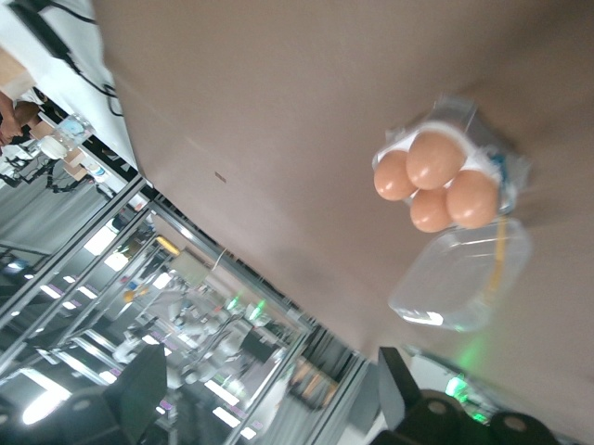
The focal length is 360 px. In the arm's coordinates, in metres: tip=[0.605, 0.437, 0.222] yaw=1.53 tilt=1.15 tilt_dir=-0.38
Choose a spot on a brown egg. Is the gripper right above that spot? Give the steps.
Brown egg: pixel (436, 157)
Spot straight below the gripper: (477, 63)
Error right in the picture: about 0.011 m (measured parallel to the ground, though from here the point appears left of the landing spot)
Error up in the picture: about -0.041 m
Picture right, in the arm's axes = (cos(yaw), sin(yaw)) = (cos(1.53), sin(1.53)) = (0.041, 0.999)
Picture up, in the arm's axes = (-sin(yaw), cos(yaw)) = (-0.999, 0.041)
Move = error right * picture right + error up * picture up = 0.011 * (0.041, 0.999) + (-0.041) * (-0.999, 0.041) = (0.041, 0.009) m
New position = tip + move = (0.605, 0.437) + (0.041, 0.009) = (0.646, 0.446) m
Distance to move = sqrt(0.041^2 + 0.009^2) = 0.042 m
Lined up (within 0.02 m)? 0.042 >= 0.02, so no
